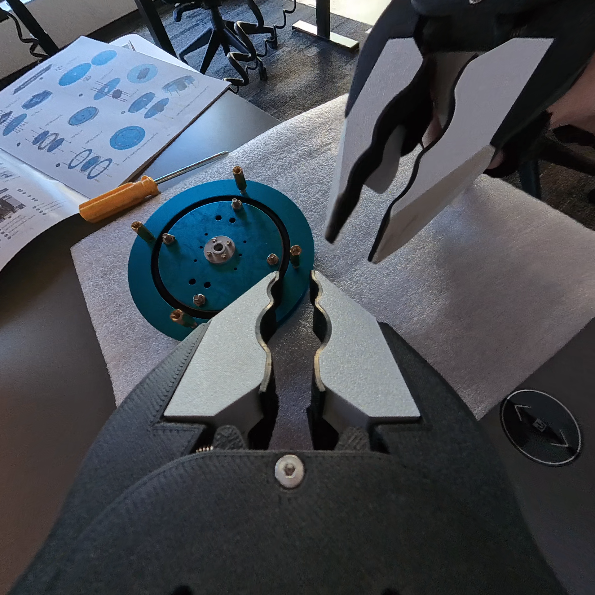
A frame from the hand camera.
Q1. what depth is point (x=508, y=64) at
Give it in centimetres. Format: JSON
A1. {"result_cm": 9.9}

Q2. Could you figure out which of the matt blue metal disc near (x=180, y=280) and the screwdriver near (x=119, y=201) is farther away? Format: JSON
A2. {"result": "screwdriver"}

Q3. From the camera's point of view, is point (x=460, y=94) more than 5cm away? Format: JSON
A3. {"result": true}

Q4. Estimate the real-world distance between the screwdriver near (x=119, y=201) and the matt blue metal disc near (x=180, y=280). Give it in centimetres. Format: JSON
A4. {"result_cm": 13.4}

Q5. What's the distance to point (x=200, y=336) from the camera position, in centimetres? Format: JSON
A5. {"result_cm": 9.0}

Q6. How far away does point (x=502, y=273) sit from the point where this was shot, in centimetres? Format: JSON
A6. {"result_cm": 15.6}

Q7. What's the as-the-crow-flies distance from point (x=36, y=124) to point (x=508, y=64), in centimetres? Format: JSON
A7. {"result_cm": 46.0}

